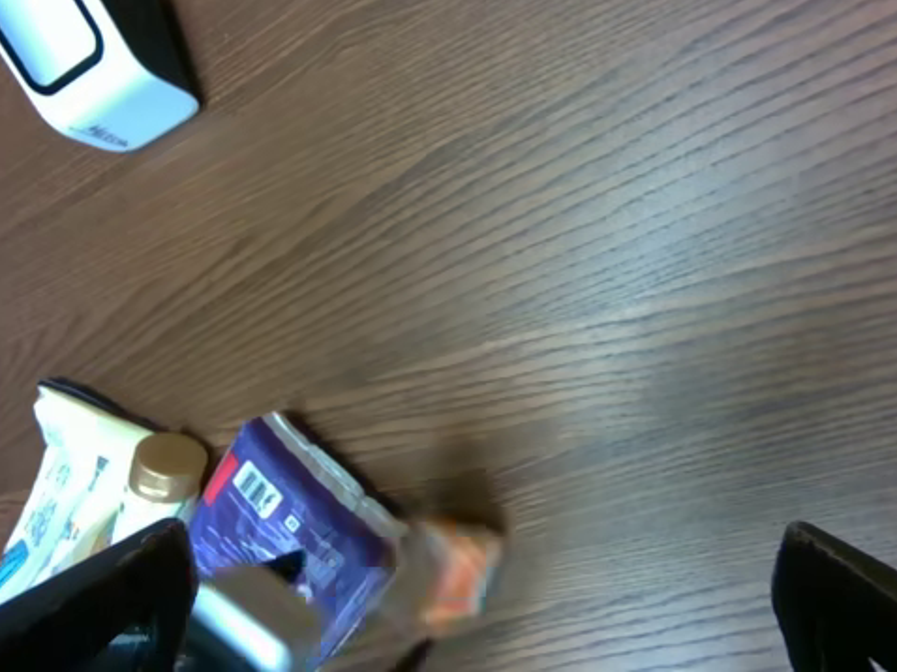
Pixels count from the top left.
Operator: From the end effector's own viewpoint, up or down to point at the white scanner?
Robot: Up from the camera's view.
Operator: which way to nudge the arm for the white scanner, left or right
Robot: From what I can see, left.
Operator: How far is it, along the gripper's heading, from the fingertips to the white scanner?
Robot: 33.2 cm along the approach axis.
